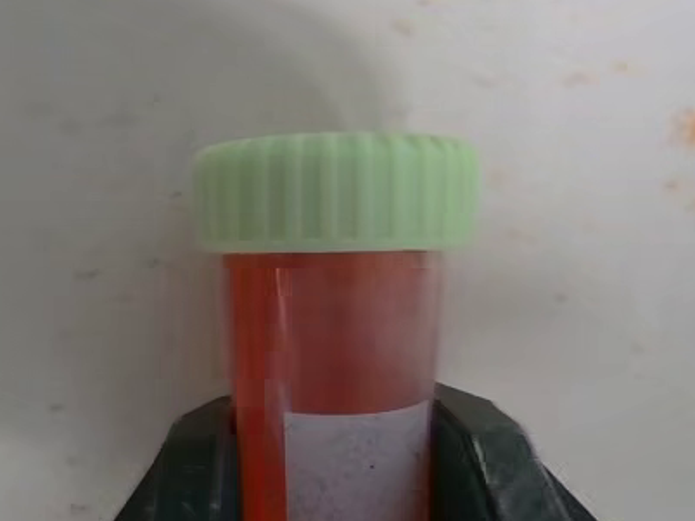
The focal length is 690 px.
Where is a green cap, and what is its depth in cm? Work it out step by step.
Position in the image: (324, 191)
Edges: (194, 192), (476, 192)
Size in the image = 476 − 194 = 282 px
True size ≈ 3.2 cm
Distance from the camera = focal length × true size ÷ size in the image = 690 × 3.2 ÷ 282 = 7.8 cm
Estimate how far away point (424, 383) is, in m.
0.080
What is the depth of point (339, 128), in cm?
9.4
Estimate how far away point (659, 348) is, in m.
0.108
